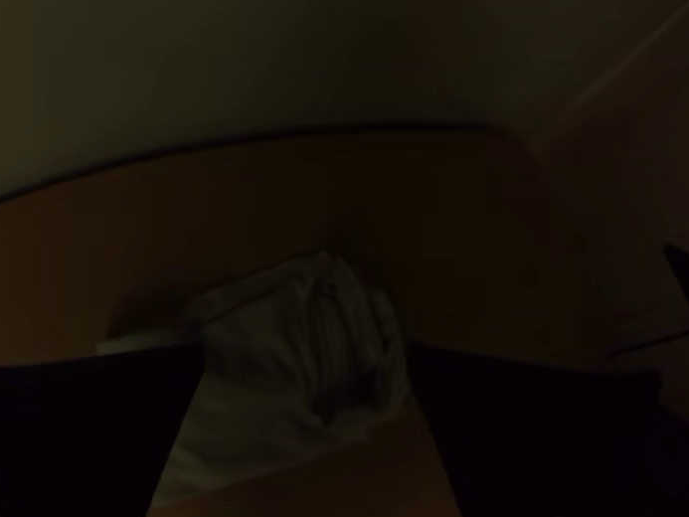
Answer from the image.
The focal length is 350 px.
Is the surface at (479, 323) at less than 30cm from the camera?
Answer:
No.
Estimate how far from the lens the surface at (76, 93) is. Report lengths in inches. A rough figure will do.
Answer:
Its depth is about 9in.
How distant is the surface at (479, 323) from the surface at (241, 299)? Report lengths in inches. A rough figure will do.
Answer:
Roughly 13in in a straight line.
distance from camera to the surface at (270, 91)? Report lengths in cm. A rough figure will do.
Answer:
That's 39cm.
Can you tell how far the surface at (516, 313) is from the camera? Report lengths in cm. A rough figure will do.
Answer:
Approximately 51cm.
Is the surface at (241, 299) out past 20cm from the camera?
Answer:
Yes.
